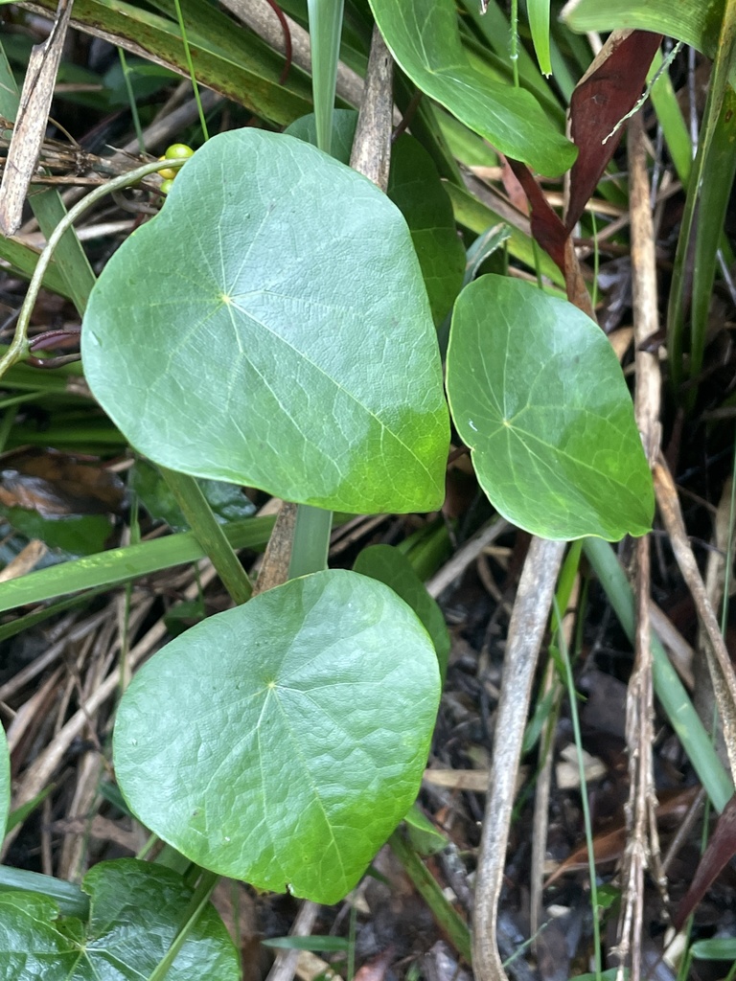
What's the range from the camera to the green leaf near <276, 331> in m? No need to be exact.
0.23 meters
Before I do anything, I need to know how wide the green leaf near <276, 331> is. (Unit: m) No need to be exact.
0.09 meters
